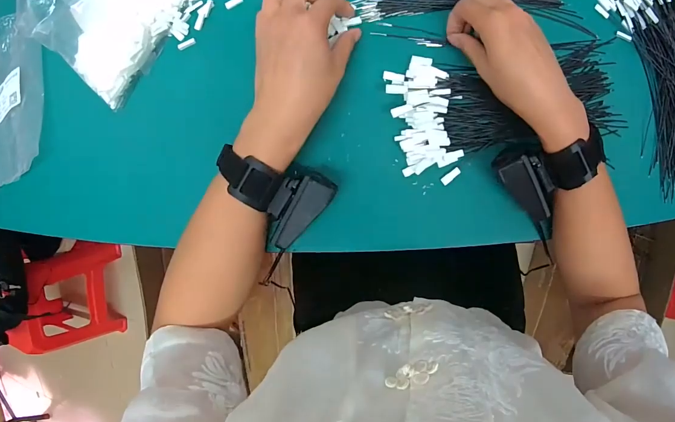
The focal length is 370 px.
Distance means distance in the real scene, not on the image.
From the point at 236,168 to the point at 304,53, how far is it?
0.342 ft

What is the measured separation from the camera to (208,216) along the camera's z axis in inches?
11.86

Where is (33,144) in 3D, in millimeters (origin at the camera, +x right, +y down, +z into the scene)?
(-389, -69, 353)

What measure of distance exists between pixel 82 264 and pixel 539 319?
136.4 cm

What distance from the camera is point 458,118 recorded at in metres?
0.316

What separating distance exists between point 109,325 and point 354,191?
120.4 cm

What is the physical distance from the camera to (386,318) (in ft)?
1.130

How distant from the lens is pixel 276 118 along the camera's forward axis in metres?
0.281

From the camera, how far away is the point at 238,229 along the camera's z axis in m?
0.302

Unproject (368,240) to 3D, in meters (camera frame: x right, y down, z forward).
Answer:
(0.030, 0.029, 0.359)

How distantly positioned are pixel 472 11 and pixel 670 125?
0.285 metres

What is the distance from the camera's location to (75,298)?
4.110 ft

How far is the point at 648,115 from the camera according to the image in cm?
30.0

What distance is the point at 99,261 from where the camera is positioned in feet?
3.444

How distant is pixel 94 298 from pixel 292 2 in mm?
1218

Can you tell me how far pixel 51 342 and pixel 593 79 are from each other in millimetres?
1380

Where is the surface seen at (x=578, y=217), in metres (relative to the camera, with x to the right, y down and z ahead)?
(0.203, 0.012, 0.268)

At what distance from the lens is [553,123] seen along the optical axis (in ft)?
0.807
